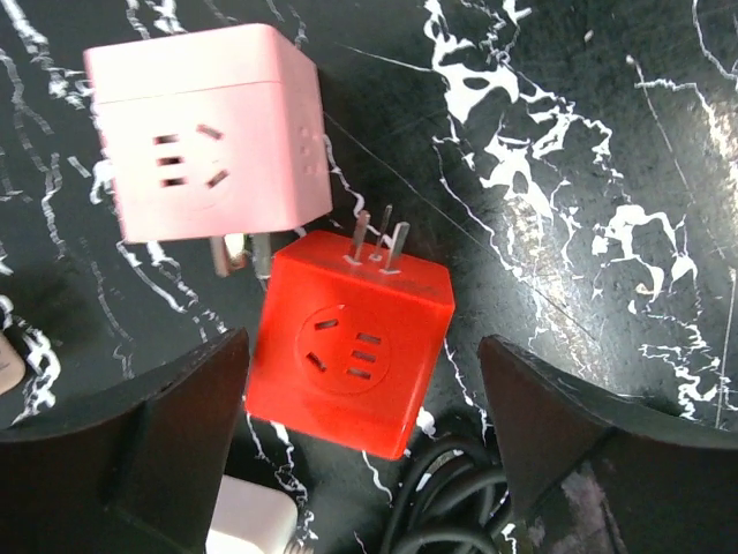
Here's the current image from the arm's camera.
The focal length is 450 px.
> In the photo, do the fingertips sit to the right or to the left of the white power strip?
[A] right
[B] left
[A]
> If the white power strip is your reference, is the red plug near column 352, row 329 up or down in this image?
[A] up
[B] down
[A]
